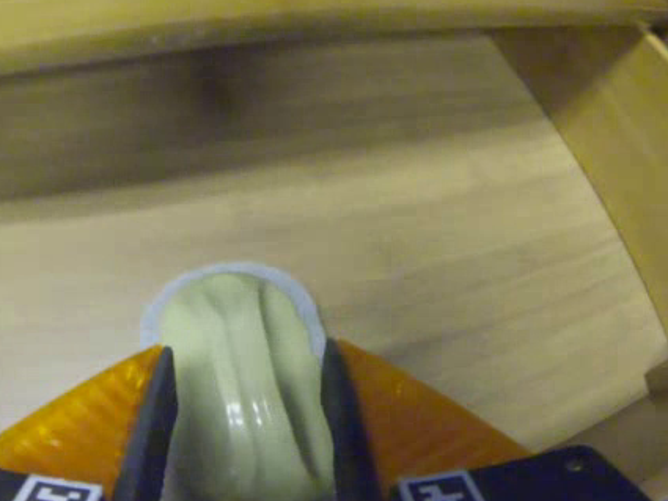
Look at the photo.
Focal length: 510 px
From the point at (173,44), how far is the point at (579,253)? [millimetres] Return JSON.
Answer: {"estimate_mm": 247}
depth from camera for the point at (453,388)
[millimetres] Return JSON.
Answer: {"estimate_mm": 231}
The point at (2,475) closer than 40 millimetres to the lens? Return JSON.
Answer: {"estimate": false}
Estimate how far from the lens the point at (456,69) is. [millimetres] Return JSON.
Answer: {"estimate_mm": 331}
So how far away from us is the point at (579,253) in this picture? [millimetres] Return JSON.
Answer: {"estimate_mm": 276}
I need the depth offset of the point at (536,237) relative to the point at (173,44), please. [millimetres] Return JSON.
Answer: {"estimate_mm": 130}
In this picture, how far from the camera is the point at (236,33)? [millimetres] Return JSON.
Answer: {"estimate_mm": 151}
